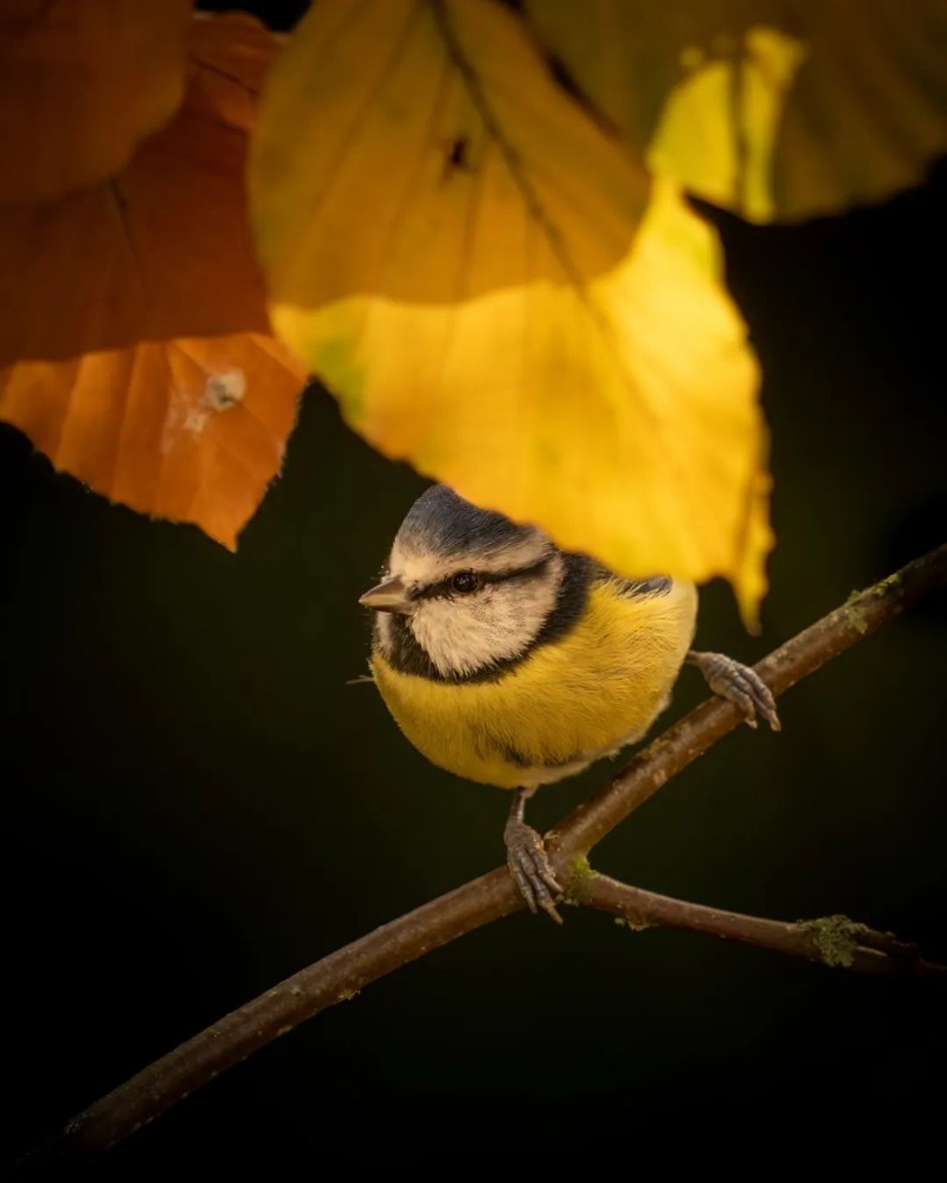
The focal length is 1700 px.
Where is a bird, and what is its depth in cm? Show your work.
Location: (529, 658)
Edges: (384, 576), (778, 729)
Size in pixels = √((778 - 384)² + (729 - 576)²) = 423 px
Physical size ≈ 6.8 cm
Distance = focal length × physical size / size in pixels = 1700 × 6.8 / 423 = 27.3 cm
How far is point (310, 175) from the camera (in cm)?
19.0
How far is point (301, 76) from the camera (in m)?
0.191
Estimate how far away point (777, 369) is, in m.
0.259
